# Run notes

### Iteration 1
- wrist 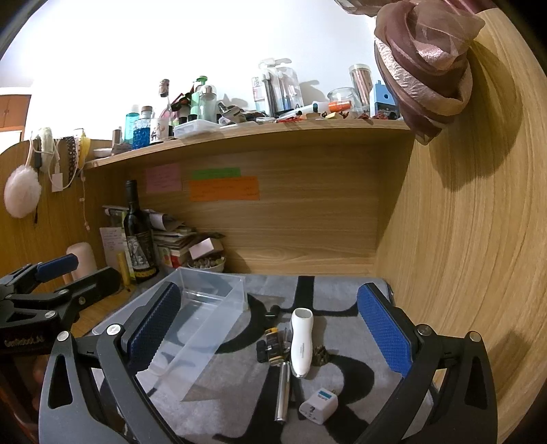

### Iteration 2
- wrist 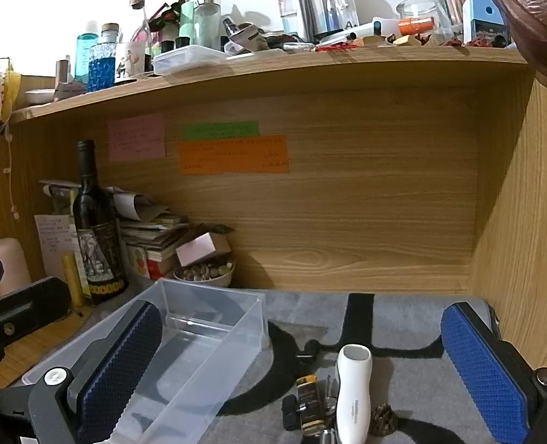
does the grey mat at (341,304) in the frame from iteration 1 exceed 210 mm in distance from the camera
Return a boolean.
True

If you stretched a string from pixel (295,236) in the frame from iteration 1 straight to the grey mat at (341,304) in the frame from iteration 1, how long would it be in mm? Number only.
225

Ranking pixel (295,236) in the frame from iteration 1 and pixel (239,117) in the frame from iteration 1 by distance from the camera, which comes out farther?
pixel (295,236) in the frame from iteration 1

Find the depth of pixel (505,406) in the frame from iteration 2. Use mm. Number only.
58

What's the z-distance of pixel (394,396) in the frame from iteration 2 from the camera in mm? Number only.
301

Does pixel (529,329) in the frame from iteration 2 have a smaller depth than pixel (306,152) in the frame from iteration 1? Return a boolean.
True

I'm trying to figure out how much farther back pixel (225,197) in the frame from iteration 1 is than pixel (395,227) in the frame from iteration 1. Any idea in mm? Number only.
189

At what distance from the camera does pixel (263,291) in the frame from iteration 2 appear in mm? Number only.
559

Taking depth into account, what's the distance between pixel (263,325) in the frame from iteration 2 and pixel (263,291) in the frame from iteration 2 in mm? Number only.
150

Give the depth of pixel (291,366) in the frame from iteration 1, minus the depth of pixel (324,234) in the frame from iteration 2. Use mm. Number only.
-321

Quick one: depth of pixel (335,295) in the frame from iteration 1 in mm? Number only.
431

